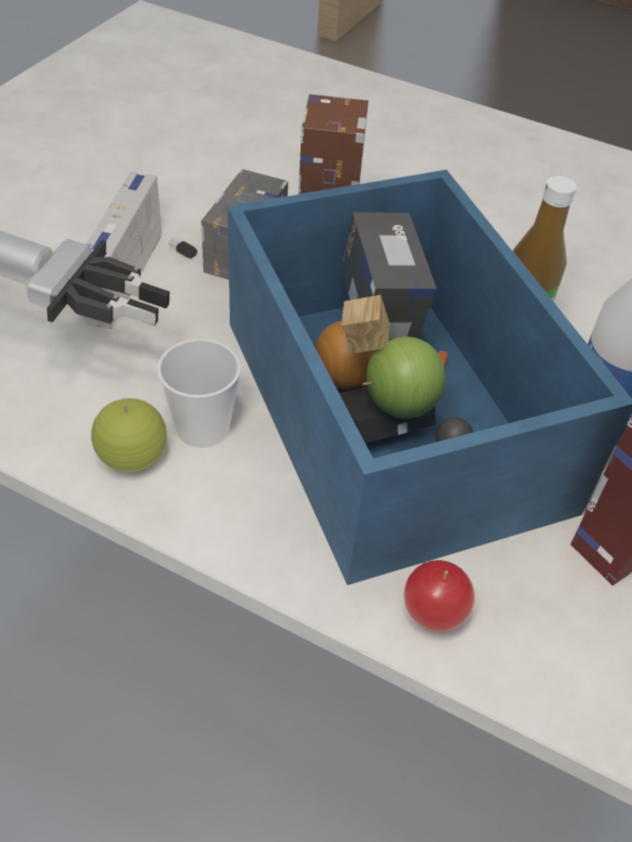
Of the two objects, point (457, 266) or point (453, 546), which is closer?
point (453, 546)

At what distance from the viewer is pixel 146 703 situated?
1402 millimetres

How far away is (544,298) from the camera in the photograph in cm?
88.2

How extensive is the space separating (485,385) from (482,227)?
7.14 inches

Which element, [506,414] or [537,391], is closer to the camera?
[537,391]

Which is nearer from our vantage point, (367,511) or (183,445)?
(367,511)

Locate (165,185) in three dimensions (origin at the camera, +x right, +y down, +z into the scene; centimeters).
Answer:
(-21.1, -33.2, 126.4)

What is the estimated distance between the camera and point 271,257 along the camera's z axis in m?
1.01

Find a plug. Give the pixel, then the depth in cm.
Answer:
(183, 247), 115.4 cm

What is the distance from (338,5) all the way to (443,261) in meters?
2.08

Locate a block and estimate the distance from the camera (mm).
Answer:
[365, 324], 863 mm

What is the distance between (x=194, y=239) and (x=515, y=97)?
1879 millimetres

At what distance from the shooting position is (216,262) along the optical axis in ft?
3.68

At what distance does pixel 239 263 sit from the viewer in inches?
37.79

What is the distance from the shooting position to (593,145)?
139.9cm

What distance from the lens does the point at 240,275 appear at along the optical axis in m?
0.97

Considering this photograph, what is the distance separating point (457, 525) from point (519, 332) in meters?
0.22

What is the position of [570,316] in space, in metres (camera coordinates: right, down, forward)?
(0.319, -0.132, 1.127)

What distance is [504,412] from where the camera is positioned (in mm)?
999
